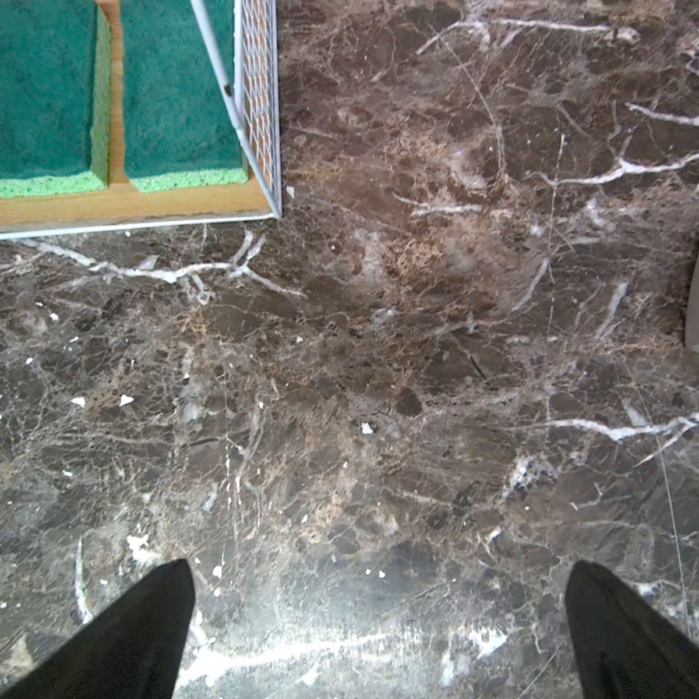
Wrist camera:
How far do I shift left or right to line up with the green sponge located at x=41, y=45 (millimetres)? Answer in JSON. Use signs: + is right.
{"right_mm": -213}
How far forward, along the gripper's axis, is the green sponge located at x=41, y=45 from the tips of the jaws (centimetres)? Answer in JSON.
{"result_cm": 23.8}
